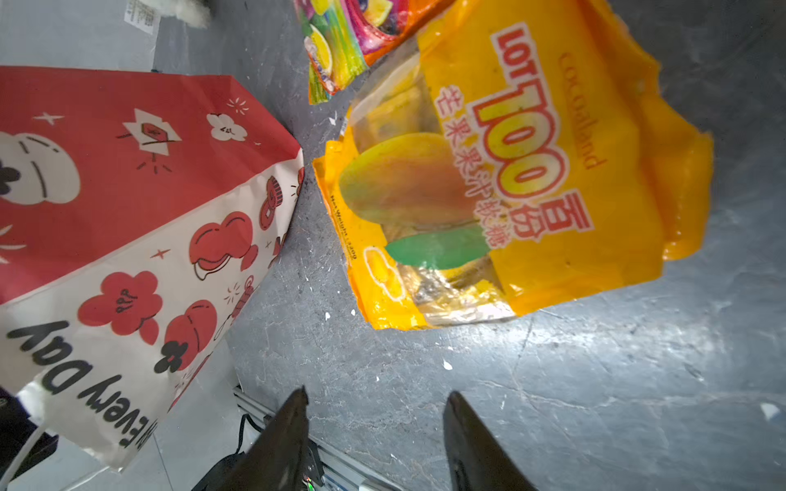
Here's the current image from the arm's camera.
<question>gripper pushed 0.09 metres where it points... still short of the bag at <151, 169>? (Y/N)</question>
<answer>Y</answer>
<question>In the direction the gripper is pointing, how far off is the yellow pack?</question>
<answer>0.055 metres</answer>
<question>Seen from my wrist camera, is the bag at <151, 169> above or below my line, and how far?</question>
<answer>up: 0.047 metres</answer>
<question>Per the end effector's camera, does it need to go up or down to point at the yellow pack?</question>
<answer>up</answer>
<question>How much lateral travel brings the tool tip in line with the bag at <151, 169>?</question>
<answer>left: 0.149 metres</answer>
<question>Sideways distance, fingertips to the yellow pack?</question>
<answer>right: 0.060 metres</answer>
